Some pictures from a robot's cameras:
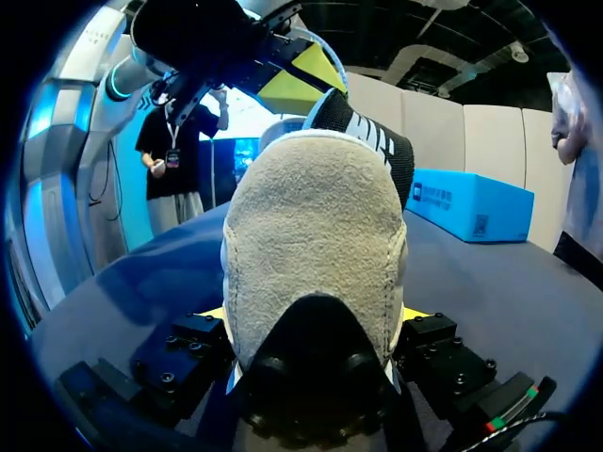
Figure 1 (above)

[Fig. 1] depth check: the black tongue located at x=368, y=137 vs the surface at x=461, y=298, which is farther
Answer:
The surface at x=461, y=298
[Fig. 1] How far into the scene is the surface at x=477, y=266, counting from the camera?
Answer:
22.8 cm
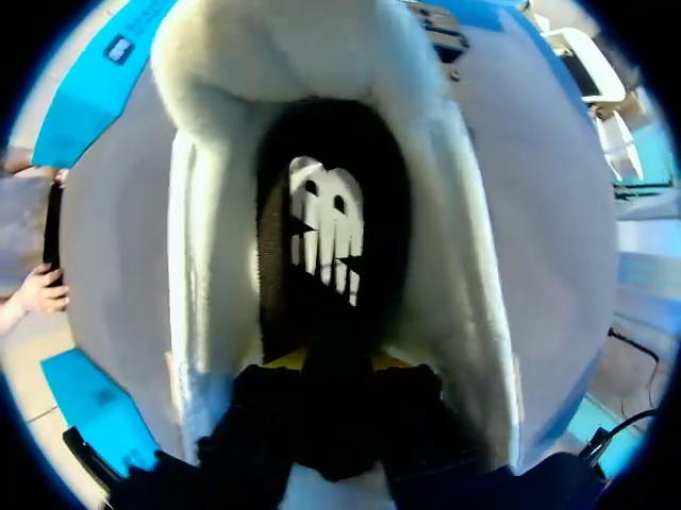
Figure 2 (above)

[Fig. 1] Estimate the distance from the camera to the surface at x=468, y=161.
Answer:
165.1 cm
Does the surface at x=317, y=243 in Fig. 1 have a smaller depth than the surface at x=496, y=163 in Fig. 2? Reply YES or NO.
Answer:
YES
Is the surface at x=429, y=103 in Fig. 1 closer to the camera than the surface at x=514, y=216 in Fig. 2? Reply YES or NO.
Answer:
NO
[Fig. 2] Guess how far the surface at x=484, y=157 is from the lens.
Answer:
11.7 cm
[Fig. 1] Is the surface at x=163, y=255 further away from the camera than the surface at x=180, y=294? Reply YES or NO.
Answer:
YES
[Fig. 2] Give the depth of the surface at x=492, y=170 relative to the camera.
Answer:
11.7 cm
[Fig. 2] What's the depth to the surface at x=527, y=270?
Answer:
11.8 cm
